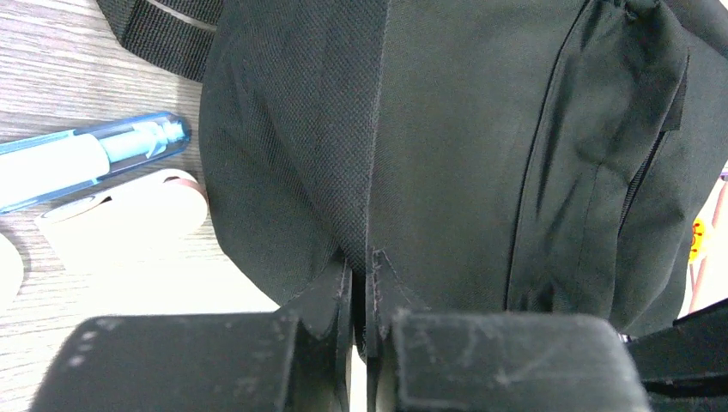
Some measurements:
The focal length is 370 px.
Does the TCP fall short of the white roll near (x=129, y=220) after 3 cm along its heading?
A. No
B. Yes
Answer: A
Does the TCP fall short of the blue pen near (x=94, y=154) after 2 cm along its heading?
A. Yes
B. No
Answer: A
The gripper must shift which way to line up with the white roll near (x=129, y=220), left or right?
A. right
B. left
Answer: B
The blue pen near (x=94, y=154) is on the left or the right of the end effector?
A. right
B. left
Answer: B
